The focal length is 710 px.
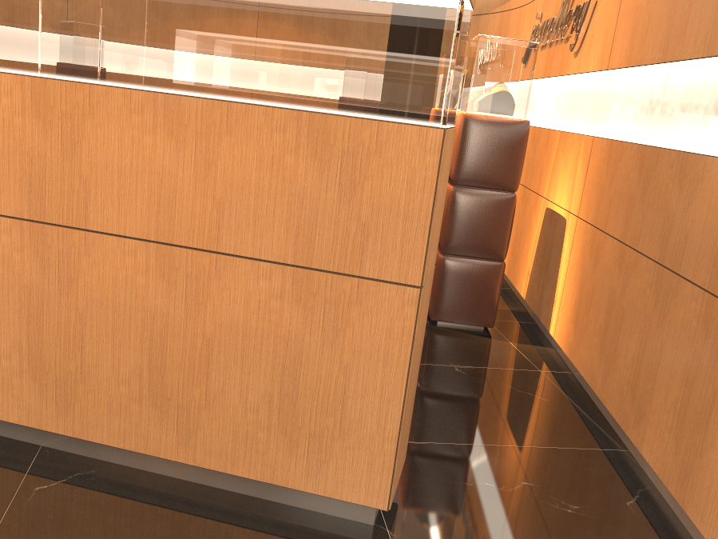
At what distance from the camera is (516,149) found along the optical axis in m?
4.78

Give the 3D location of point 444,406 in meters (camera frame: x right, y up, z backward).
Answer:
(0.45, -0.72, -3.73)

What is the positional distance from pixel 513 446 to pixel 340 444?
1.21 metres

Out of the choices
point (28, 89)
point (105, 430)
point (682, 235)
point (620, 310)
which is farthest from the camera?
point (620, 310)

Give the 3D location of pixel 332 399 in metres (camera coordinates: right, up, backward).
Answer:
(-0.09, -0.45, -2.47)

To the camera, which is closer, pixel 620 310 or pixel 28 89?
pixel 28 89

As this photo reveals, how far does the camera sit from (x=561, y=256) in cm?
485

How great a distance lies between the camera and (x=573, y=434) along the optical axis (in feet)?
11.8

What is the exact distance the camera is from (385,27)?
2.19 meters

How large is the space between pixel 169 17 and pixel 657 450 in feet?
8.57

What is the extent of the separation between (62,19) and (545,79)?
448 cm

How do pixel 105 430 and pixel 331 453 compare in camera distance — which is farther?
pixel 105 430

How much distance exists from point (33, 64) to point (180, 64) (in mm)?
558

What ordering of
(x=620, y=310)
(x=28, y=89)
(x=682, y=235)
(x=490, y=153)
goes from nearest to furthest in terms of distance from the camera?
(x=28, y=89) < (x=682, y=235) < (x=620, y=310) < (x=490, y=153)

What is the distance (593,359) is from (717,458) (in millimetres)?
1410

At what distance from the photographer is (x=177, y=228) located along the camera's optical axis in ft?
8.07

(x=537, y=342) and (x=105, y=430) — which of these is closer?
(x=105, y=430)

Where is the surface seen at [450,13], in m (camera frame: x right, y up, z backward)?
(0.27, 0.77, -2.14)

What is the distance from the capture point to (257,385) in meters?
2.52

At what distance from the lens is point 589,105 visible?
15.4 feet

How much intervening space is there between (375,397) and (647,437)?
1480 millimetres

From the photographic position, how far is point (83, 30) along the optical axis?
7.83 feet

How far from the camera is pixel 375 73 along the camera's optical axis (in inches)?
87.4
